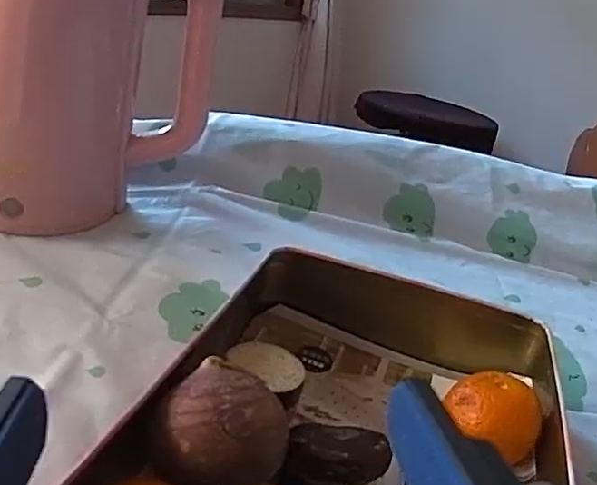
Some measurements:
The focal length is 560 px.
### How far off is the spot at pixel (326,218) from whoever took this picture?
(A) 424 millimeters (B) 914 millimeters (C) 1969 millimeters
(A) 424 millimeters

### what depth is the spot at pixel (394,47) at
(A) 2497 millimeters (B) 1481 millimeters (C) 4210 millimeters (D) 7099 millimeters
(A) 2497 millimeters

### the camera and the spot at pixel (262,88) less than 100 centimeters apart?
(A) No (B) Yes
(A) No

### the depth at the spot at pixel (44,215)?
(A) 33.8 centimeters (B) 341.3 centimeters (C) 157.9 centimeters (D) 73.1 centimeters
(A) 33.8 centimeters

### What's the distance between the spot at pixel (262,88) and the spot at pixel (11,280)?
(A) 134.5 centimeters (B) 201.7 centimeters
(B) 201.7 centimeters

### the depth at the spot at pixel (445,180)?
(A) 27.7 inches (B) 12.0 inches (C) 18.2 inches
(C) 18.2 inches

